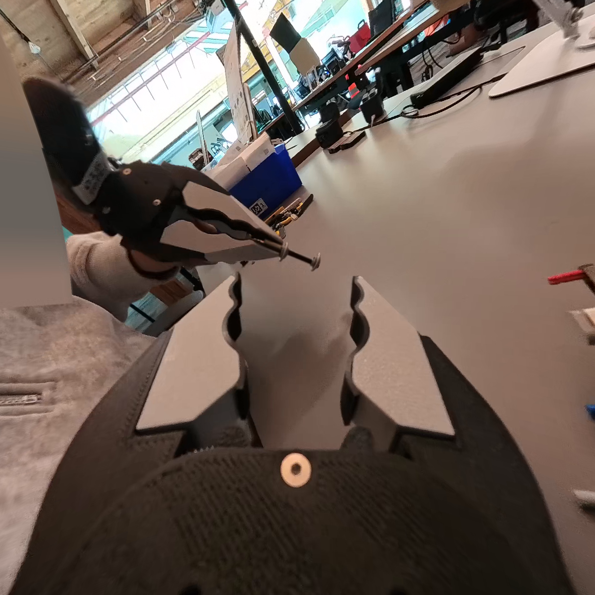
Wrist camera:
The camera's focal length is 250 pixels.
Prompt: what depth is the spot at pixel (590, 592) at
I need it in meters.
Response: It's roughly 0.083 meters from the lens.

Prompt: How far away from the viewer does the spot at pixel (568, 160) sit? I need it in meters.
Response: About 0.209 meters from the camera.

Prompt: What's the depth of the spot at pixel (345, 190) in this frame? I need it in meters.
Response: The depth is 0.454 meters.

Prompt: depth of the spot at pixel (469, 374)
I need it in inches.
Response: Estimated at 5.8 inches.

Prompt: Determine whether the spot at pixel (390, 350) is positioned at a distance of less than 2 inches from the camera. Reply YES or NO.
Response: NO.

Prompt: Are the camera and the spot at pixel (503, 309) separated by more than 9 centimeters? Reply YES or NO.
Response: YES.

